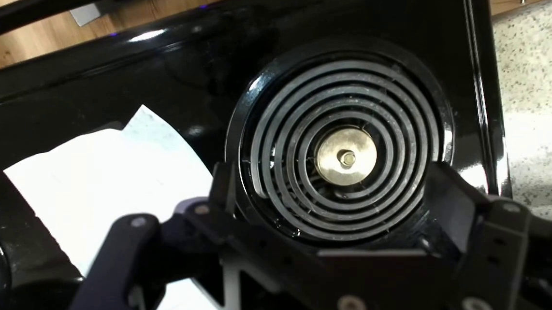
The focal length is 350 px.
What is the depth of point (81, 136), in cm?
33.2
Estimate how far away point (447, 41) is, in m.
0.340
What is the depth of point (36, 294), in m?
0.366
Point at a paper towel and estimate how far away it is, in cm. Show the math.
Location: (114, 180)
Endpoints: (43, 223), (179, 134)
Apparent size = √((179 - 43)² + (223 - 134)²) = 163 px
Physical size ≈ 16.1 cm
Distance = focal length × physical size / apparent size = 350 × 16.1 / 163 = 34.6 cm
